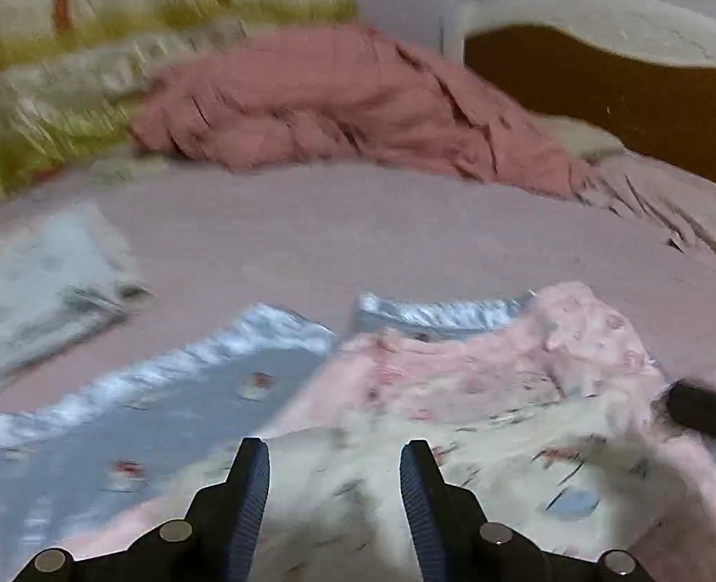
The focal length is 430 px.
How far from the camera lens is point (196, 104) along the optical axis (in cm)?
78.4

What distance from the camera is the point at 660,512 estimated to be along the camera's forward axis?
0.200 meters

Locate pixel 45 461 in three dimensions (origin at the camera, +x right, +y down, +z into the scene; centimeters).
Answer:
(-22.6, 11.7, 23.2)

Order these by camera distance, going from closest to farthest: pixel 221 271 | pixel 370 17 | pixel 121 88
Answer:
pixel 221 271 → pixel 121 88 → pixel 370 17

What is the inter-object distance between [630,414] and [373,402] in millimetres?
205

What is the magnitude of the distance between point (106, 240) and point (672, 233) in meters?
0.903

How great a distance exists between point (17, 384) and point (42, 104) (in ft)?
2.928

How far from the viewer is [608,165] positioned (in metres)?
0.756

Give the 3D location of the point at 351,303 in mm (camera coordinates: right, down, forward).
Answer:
(-6, 12, 430)

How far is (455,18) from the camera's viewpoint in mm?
1354

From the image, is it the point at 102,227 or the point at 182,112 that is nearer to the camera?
the point at 102,227

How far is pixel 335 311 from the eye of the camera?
416 millimetres

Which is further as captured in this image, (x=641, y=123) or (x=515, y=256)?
(x=641, y=123)

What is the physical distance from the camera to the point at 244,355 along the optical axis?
350mm

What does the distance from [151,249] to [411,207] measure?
0.391m

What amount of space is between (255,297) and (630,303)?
43.7 centimetres

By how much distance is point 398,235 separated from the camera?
570 millimetres

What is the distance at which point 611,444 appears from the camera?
24.3cm

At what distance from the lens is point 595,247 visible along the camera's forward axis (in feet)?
1.916

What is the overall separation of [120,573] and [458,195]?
72.8 cm

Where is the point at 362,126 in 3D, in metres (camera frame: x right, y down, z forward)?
(0.014, -0.356, 0.884)

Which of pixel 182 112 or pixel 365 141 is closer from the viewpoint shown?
pixel 182 112

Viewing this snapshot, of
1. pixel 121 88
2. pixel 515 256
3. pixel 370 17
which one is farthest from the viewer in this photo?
pixel 370 17
